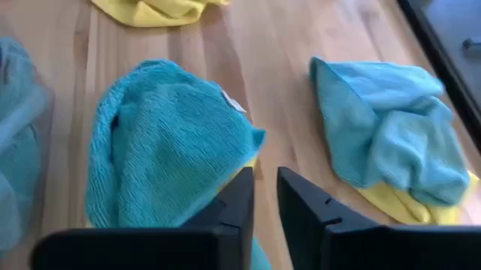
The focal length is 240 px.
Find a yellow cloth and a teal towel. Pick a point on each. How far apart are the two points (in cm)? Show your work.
Yellow cloth: pixel (389, 199), depth ≈ 26.5 cm
Teal towel: pixel (391, 138), depth ≈ 24.2 cm
Difference in the image plane ≈ 6.8 cm
Depth difference = 26.5 − 24.2 = 2.3 cm
Total distance = √(difference in the image plane² + depth difference²) = √(6.8² + 2.3²) = 7.2 cm
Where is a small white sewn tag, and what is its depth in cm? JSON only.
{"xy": [236, 106], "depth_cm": 22.9}
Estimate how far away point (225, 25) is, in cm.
33.3
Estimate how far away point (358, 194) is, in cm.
27.5
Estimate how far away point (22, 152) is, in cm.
19.9
